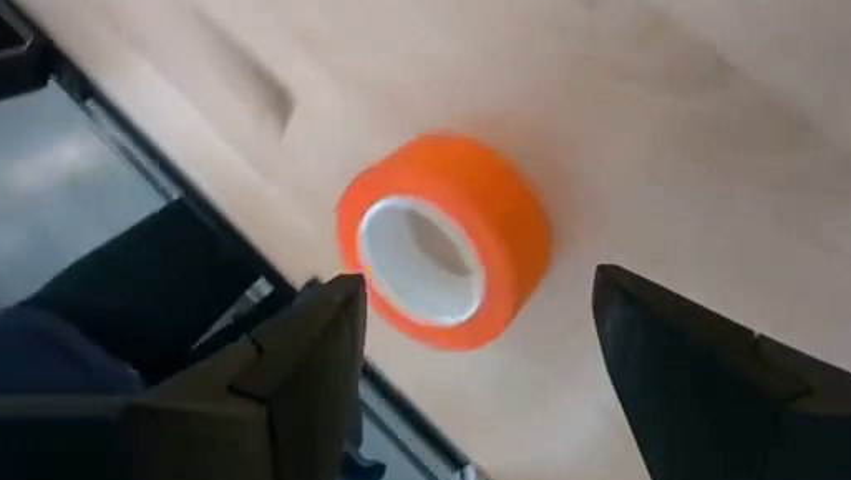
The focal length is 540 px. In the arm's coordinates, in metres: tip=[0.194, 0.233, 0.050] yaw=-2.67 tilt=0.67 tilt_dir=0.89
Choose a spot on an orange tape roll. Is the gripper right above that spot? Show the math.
Orange tape roll: at (442, 216)
Going straight down, the gripper lands at: (575, 179)
Gap right in the picture ≈ -0.026 m
Gap up in the picture ≈ -0.010 m
Picture right, in the arm's axes = (cos(yaw), sin(yaw)) = (cos(-2.67), sin(-2.67)) = (-0.891, -0.454)
Picture up, in the arm's axes = (-sin(yaw), cos(yaw)) = (0.454, -0.891)
Move = gap right × picture right + gap up × picture up = -0.026 × (-0.891, -0.454) + (-0.010) × (0.454, -0.891) = (0.019, 0.021) m
Target = tip + move = (0.194, 0.233) + (0.019, 0.021) = (0.213, 0.254) m
Distance to move = √(0.019² + 0.021²) = 0.028 m
Lined up (within 0.02 m)? 0.028 ≥ 0.02, so no
